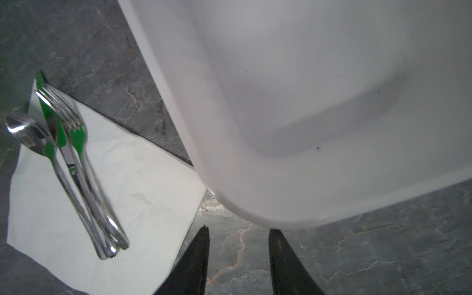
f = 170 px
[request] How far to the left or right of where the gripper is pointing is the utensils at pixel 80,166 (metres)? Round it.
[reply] Left by 0.16 metres.
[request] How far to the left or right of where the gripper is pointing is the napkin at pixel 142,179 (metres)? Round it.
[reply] Left by 0.09 metres.
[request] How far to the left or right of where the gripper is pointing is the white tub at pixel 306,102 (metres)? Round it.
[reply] Right by 0.06 metres.
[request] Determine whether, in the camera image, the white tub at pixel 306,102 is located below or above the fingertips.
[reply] Above.
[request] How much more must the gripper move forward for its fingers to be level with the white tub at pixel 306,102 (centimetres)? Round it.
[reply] 7 centimetres.
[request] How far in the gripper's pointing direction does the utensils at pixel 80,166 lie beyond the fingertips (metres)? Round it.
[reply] 0.08 metres.
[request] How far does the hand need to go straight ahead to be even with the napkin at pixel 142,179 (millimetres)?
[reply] 71 millimetres.
